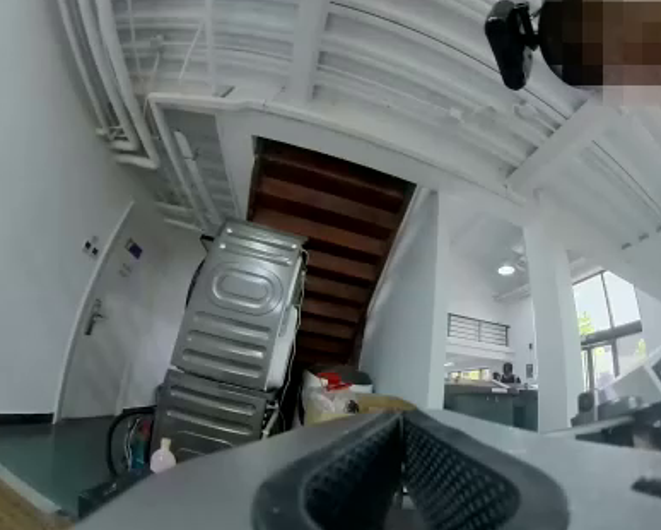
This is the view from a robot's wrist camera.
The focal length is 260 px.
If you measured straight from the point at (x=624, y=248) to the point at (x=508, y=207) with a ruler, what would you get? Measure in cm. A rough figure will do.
193 centimetres
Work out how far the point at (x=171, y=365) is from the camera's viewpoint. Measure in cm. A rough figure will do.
116 centimetres
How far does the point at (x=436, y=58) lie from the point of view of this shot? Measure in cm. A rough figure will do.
121 centimetres
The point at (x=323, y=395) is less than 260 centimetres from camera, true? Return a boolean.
True
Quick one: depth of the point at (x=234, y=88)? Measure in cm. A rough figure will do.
166 centimetres
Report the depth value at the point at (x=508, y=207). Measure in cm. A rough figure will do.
167 centimetres
